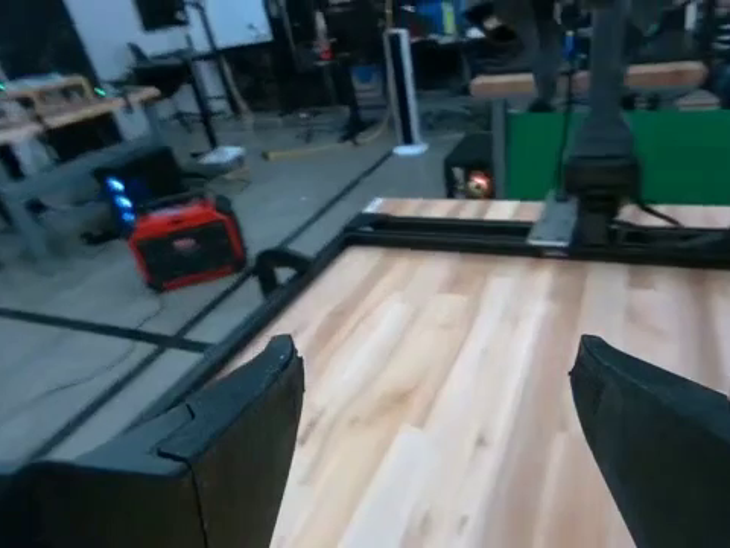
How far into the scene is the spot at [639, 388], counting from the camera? The depth is 7.7 cm.
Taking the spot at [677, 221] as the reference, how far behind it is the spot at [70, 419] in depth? 125.9 cm behind.
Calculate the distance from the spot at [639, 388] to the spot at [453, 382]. Looks like 42.6 cm.
